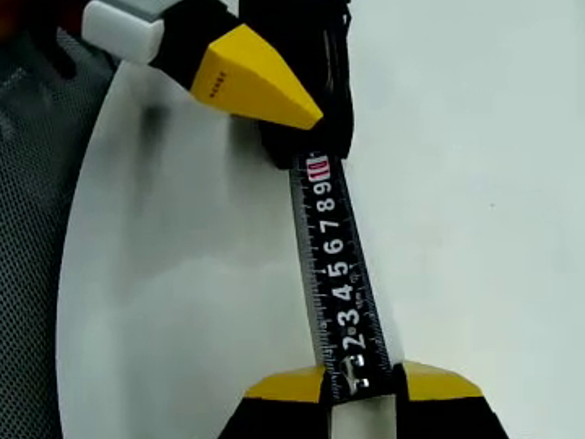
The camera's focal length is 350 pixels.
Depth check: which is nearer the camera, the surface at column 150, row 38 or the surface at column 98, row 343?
the surface at column 150, row 38
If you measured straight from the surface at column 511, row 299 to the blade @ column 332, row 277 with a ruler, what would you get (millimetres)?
77 mm
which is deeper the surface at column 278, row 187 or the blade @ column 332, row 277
the surface at column 278, row 187
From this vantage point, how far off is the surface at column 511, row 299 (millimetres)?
122 mm
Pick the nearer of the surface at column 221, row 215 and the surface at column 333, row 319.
the surface at column 333, row 319
